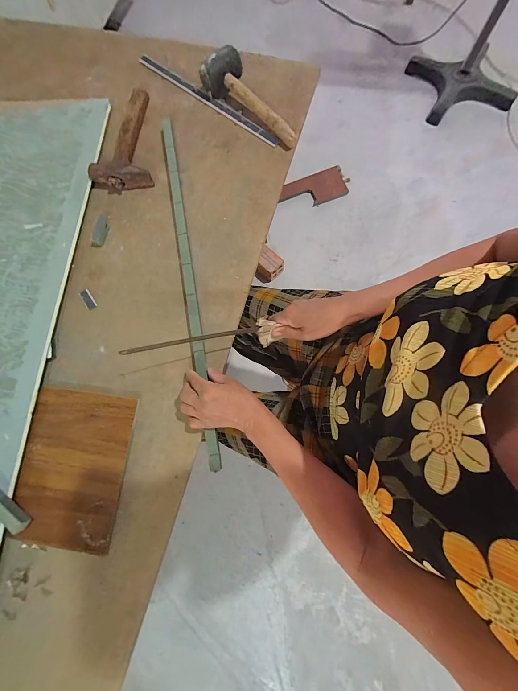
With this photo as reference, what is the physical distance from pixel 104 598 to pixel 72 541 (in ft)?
0.307

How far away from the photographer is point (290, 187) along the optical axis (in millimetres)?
1127

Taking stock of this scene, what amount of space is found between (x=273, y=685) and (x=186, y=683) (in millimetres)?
277

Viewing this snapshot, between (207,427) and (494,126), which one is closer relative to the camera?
(207,427)

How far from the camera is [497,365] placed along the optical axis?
183mm

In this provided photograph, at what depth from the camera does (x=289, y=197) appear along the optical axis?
1.130 meters

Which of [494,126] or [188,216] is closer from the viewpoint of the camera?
[188,216]

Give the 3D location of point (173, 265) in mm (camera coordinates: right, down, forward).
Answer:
(-158, -148, 493)

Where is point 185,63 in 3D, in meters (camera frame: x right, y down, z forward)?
(-0.168, -0.642, 0.605)

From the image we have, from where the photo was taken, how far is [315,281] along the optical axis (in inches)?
41.68

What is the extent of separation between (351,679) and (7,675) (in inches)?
35.27

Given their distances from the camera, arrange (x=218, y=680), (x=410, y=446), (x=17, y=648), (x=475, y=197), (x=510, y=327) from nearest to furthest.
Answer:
1. (x=510, y=327)
2. (x=410, y=446)
3. (x=17, y=648)
4. (x=218, y=680)
5. (x=475, y=197)

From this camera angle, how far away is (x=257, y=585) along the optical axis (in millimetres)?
841

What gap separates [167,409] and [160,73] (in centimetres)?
73.7

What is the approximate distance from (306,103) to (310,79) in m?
0.076

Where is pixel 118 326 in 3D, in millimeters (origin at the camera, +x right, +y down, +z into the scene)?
(-256, -35, 487)

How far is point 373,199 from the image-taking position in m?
1.142

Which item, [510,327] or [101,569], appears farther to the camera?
[101,569]

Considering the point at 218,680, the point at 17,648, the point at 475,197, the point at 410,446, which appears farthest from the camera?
the point at 475,197

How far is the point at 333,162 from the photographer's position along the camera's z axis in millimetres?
1170

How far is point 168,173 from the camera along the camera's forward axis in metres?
0.534

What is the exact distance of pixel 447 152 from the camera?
1.099 m

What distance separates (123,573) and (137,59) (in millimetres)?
1013
